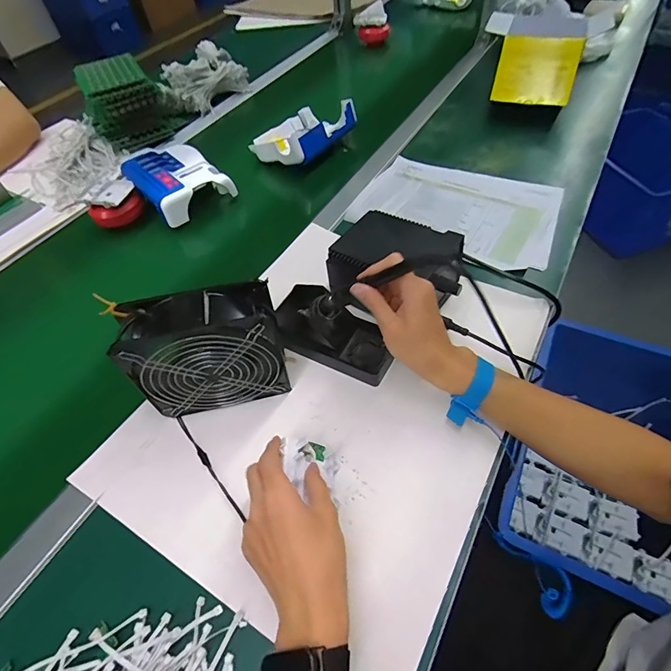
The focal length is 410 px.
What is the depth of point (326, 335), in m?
0.466
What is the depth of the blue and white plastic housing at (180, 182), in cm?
73.8
